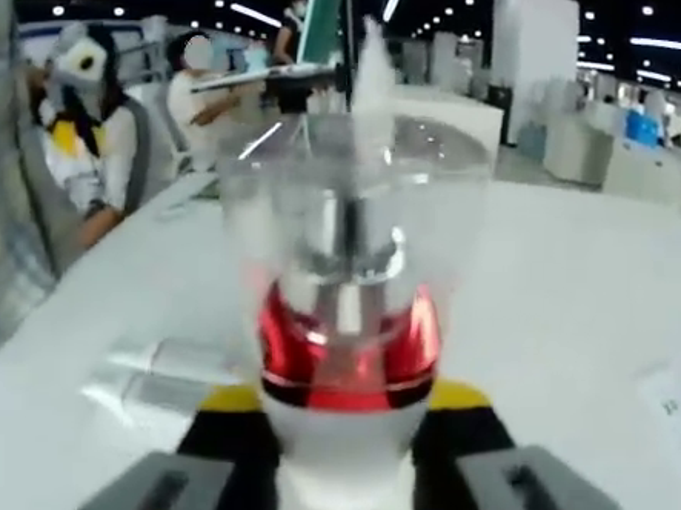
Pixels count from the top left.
What distance is the spot at pixel x=537, y=59 from the camera at (cm)? Tell me briefly.
Its depth is about 297 centimeters.

The spot at pixel x=532, y=31 is how far from the camera (cm)? Tell me briefly.
Its depth is about 280 centimeters.

between the spot at pixel x=429, y=45 and the spot at pixel x=524, y=403 which is further from camera
Tell me briefly.
It would be the spot at pixel x=429, y=45.

